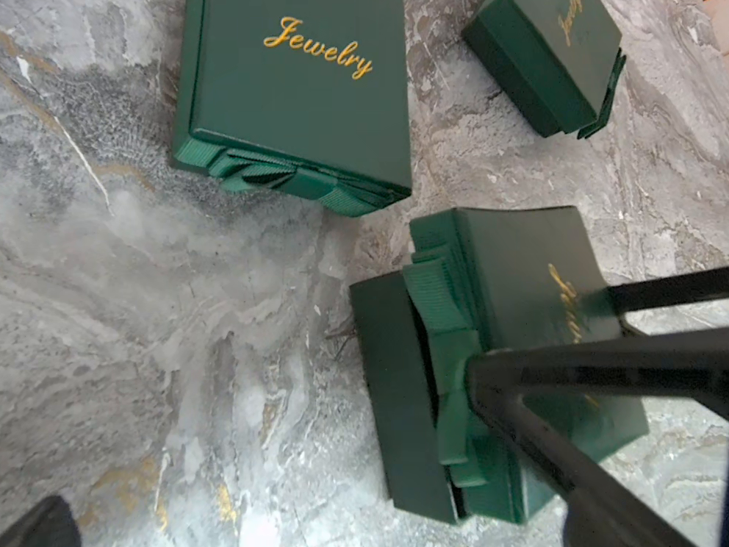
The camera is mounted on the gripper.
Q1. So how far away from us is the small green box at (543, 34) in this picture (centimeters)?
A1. 25.7 centimeters.

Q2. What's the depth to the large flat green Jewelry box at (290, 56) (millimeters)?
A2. 157 millimeters.

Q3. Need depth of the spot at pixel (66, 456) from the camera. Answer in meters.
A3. 0.132 meters.

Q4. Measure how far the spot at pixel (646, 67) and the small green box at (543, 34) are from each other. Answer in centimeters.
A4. 22.6 centimeters.

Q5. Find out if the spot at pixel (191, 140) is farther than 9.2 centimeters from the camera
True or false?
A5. True.

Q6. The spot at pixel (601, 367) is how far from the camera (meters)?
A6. 0.117 meters.

